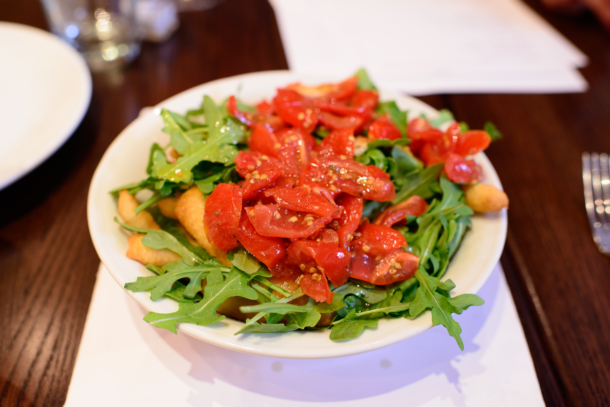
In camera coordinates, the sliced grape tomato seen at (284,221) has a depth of 217 millimetres.
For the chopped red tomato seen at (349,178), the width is 16 millimetres.
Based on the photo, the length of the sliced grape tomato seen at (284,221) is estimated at 34 millimetres.
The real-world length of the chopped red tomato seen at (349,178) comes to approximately 45 millimetres.
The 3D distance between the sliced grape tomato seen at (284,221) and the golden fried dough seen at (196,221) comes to 46 millimetres.
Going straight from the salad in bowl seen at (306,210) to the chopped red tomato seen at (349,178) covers 32 millimetres.
